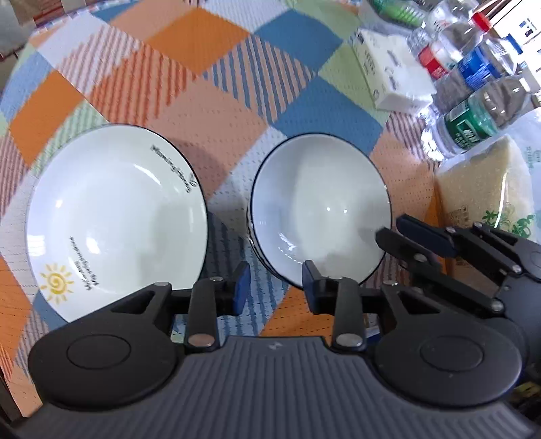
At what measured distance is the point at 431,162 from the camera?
1.106 feet

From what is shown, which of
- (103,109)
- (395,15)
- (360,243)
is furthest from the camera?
(395,15)

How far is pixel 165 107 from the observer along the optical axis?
268 millimetres

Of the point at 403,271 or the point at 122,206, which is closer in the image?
the point at 122,206

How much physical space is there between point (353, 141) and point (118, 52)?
369 mm

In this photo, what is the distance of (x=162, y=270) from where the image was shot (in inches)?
8.35

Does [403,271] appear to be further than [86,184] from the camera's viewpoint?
Yes

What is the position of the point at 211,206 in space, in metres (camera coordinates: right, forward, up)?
(-0.066, 0.258, 0.003)

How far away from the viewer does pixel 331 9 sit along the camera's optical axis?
1.234ft

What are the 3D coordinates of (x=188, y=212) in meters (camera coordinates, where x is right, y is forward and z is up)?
(-0.076, 0.216, -0.003)

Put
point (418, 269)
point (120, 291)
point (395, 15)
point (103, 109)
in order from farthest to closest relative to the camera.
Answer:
point (395, 15)
point (103, 109)
point (120, 291)
point (418, 269)

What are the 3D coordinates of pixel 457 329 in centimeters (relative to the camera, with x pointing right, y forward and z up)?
(5.4, 5.3, -3.6)

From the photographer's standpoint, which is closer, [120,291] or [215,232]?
[120,291]

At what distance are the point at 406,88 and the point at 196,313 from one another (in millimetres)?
371

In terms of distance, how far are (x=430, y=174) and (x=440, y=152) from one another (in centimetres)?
3.9

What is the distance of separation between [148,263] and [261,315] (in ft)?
0.410

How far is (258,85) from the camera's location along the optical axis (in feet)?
0.987

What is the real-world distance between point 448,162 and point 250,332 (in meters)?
0.365

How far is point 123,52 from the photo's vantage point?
0.269 meters

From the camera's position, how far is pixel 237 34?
0.314 m

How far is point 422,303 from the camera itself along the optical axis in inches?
2.97

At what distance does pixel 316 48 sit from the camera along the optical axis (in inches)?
13.30

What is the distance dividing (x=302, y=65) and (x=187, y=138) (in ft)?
0.650
